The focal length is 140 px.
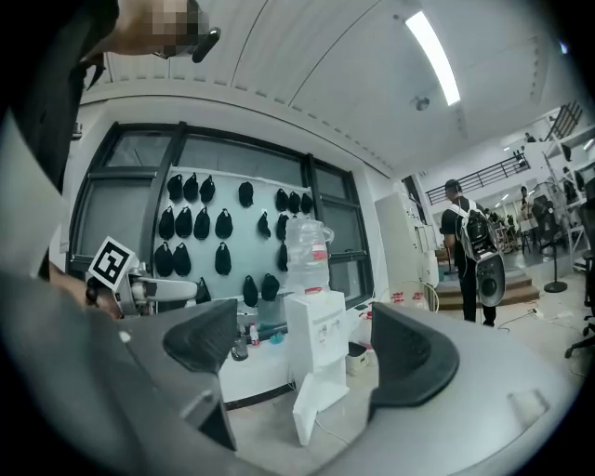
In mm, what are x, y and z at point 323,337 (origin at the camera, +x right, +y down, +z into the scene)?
(125, 611, 734)

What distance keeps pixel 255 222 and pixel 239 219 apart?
6.19 inches

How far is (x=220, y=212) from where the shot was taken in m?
1.20

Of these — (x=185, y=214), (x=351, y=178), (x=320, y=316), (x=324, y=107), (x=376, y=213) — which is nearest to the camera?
(x=320, y=316)

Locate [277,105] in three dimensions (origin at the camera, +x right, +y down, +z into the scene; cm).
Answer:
(-29.4, -155.2, 131.2)

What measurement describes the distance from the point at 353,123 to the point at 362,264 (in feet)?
7.07

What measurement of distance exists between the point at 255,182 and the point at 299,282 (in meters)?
1.17

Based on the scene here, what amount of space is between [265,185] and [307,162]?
78.1 centimetres

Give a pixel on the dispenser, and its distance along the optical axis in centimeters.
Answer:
(314, 339), 67.6 centimeters

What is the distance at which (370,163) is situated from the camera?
2298 mm

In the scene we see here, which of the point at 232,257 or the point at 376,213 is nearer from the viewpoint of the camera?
the point at 232,257

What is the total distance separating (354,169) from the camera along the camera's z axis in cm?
231.8

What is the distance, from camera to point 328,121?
163.2cm

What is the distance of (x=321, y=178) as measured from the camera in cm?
208.8

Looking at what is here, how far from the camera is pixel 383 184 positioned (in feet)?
8.21

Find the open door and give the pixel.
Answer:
[307, 409]

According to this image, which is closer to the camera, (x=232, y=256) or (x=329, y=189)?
(x=232, y=256)

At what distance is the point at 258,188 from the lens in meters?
1.46

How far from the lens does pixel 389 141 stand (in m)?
1.96
